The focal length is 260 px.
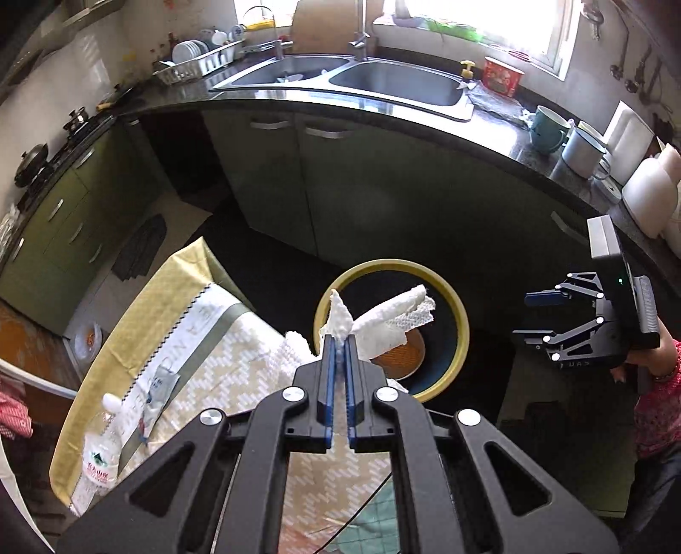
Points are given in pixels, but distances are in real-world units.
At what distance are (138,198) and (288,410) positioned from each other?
6.136 feet

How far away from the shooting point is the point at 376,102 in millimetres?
468

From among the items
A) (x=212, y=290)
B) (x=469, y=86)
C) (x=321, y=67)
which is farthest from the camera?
(x=321, y=67)

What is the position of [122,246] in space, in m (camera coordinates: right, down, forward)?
(-1.462, -0.224, 1.327)

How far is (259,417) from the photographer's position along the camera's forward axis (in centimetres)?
6.5

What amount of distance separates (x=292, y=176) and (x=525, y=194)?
635 mm

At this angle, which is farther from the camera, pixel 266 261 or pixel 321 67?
pixel 266 261

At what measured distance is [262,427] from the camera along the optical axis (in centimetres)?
6.1

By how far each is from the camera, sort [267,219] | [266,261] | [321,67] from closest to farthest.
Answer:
[321,67] < [267,219] < [266,261]

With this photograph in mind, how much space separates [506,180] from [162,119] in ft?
3.966

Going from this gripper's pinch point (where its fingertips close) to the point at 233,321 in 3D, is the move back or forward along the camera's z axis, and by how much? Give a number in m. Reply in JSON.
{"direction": "forward", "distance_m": 0.198}

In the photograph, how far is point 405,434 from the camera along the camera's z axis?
0.059 m

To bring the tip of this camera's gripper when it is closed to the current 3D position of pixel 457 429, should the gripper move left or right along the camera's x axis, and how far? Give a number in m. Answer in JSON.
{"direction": "right", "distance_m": 0.034}

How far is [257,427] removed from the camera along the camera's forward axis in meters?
0.061

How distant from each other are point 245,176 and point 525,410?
145.9 centimetres

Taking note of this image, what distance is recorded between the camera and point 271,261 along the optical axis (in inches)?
45.77

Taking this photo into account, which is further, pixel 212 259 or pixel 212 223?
pixel 212 223

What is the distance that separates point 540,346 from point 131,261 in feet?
6.189

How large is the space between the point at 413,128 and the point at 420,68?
17.75 inches

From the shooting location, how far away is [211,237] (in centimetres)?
129.1

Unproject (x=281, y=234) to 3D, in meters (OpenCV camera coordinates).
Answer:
(-0.244, -0.196, 1.118)

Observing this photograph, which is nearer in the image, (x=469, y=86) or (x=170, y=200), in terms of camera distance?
(x=469, y=86)

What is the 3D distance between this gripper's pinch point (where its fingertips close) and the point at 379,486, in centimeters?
22.5

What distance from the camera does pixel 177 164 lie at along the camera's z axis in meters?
1.035

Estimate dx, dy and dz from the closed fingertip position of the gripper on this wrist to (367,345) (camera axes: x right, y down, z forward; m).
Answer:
(0.018, 0.005, 0.024)

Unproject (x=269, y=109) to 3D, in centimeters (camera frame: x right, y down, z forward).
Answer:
(-17.6, -43.3, 55.4)

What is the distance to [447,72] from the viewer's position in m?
0.622
